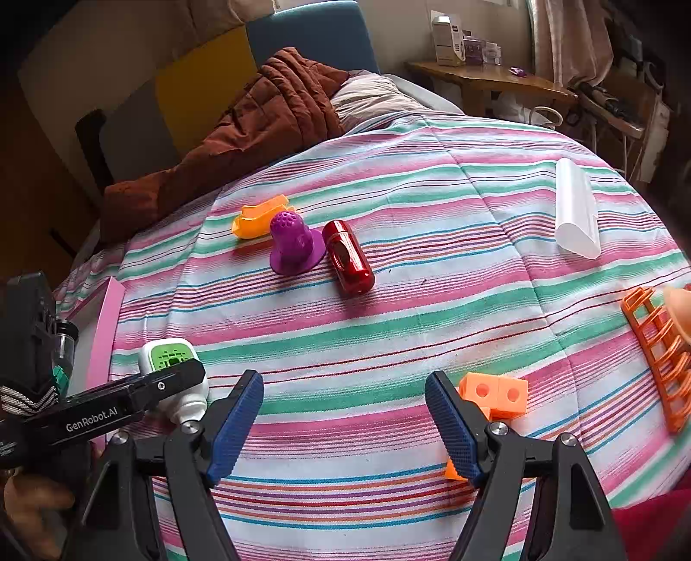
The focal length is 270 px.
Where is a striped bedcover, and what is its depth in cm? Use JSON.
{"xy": [447, 201], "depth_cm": 23.9}
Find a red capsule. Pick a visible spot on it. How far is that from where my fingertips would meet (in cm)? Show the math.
Where the fingertips would meet: at (345, 375), depth ≈ 12.9 cm
Red capsule: at (346, 256), depth ≈ 19.7 cm
Ahead = object depth - fingertip depth = 19.7 - 12.9 = 6.8 cm
Right of the fingertips ≈ 0.1 cm
Down from the fingertips ≈ -7.1 cm
Distance = sqrt(ahead^2 + right^2 + down^2) = sqrt(6.8^2 + 0.1^2 + (-7.1)^2) = 9.8 cm
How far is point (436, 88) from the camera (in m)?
0.72
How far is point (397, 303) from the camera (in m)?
0.19
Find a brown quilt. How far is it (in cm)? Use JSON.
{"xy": [281, 114], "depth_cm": 34.0}
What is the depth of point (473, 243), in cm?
20.5
